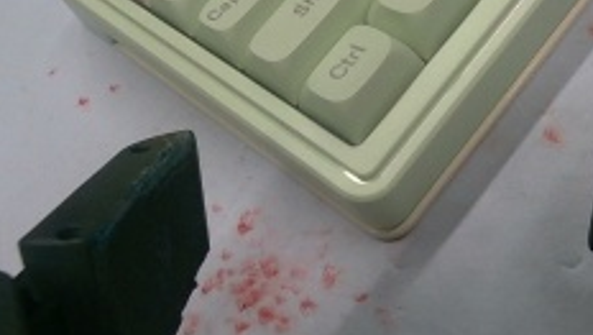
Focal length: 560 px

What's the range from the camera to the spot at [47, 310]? 77 mm
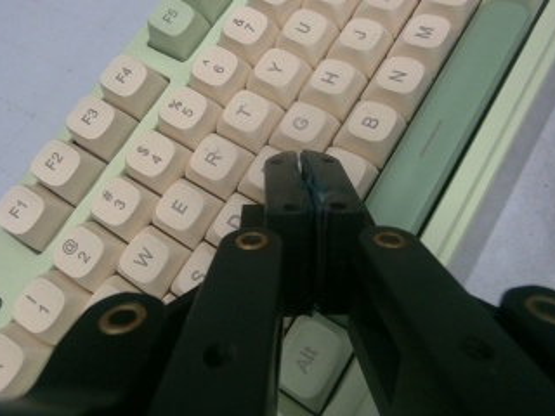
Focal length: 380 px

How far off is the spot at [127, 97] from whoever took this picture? 150 mm
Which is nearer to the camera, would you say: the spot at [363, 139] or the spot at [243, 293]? The spot at [243, 293]
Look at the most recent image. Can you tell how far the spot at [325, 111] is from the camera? 140 mm
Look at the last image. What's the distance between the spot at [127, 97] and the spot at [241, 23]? 55 mm
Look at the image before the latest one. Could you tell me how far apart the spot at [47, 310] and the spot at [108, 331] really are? 8 mm
